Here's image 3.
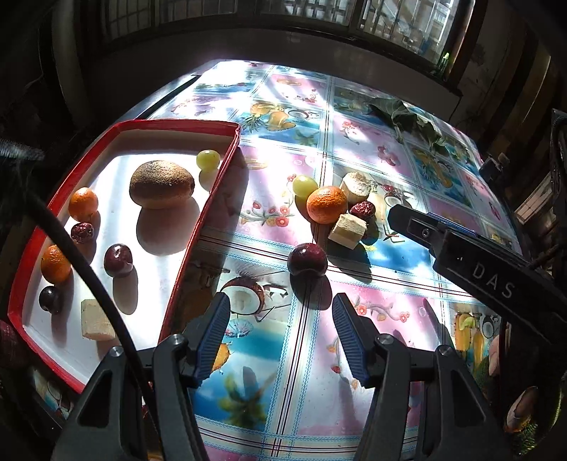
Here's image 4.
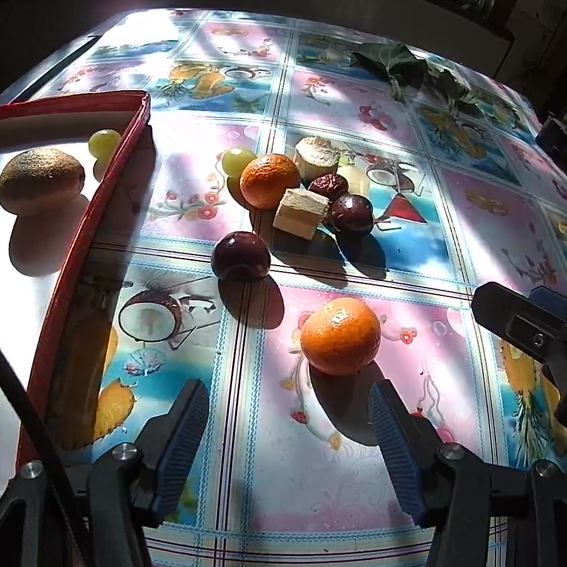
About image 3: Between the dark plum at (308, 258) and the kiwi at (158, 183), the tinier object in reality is the dark plum.
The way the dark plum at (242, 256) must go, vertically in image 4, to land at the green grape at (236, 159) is up.
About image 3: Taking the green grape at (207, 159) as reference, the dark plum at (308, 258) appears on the right side in the photo.
